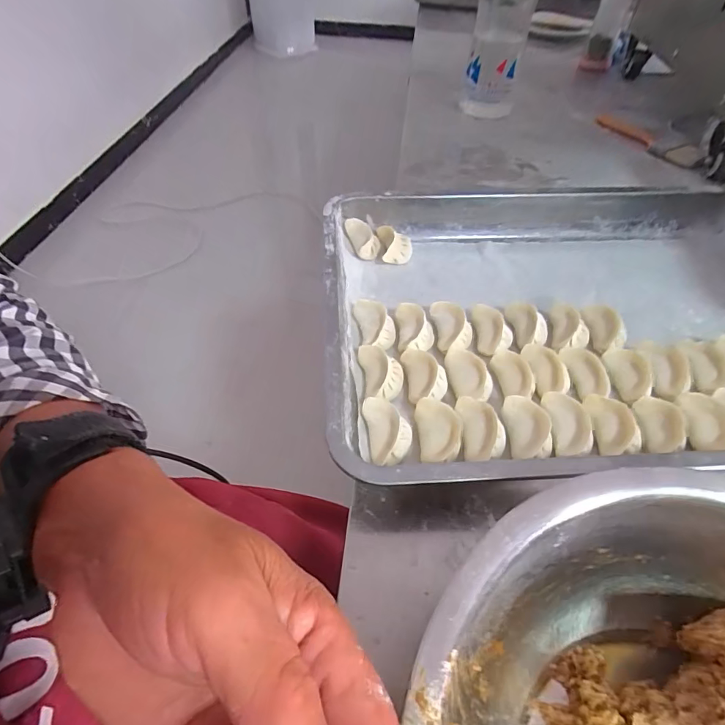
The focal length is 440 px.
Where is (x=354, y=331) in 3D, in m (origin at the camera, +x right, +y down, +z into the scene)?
(-0.007, -0.029, 0.402)

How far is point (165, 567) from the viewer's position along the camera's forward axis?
114 mm

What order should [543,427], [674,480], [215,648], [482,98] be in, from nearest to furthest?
[215,648] < [674,480] < [543,427] < [482,98]

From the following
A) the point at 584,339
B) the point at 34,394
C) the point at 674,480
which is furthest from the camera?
the point at 584,339

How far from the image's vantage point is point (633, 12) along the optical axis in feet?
2.84

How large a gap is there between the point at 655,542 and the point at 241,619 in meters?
0.24

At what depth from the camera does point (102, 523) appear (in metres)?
0.14

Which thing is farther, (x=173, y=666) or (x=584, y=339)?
(x=584, y=339)

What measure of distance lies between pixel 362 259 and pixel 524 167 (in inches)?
13.47

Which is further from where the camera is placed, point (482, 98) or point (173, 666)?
point (482, 98)

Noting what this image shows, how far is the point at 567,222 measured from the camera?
50.6cm

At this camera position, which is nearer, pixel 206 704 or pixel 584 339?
pixel 206 704

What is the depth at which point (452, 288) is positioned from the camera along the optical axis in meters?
0.46

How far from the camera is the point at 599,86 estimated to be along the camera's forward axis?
0.88 meters

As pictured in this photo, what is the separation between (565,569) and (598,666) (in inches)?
2.07

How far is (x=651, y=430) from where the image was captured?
1.104 feet

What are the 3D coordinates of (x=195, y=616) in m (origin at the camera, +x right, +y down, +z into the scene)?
(-0.041, 0.063, 0.109)

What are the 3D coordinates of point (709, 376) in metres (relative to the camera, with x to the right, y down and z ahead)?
(0.286, 0.011, 0.361)

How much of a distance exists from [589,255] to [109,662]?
0.54m

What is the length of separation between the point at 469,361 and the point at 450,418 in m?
0.06

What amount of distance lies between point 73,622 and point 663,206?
628 millimetres

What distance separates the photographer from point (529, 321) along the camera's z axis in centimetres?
39.8

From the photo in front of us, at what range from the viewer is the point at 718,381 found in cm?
35.5
